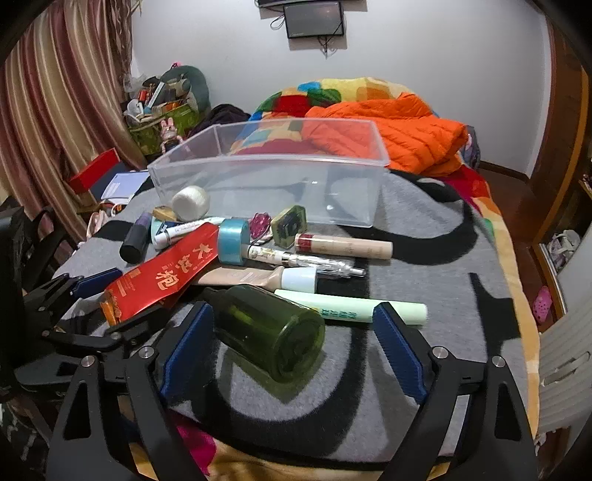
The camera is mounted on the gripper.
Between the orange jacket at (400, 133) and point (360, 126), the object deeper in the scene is the orange jacket at (400, 133).
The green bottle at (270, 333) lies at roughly 95 millimetres from the camera.
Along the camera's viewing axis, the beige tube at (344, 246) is 187 millimetres out.
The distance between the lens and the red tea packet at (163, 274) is 167 millimetres.
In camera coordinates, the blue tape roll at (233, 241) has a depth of 173 millimetres.
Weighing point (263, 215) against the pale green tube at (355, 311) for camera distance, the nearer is the pale green tube at (355, 311).
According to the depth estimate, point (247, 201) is 232 millimetres from the camera.
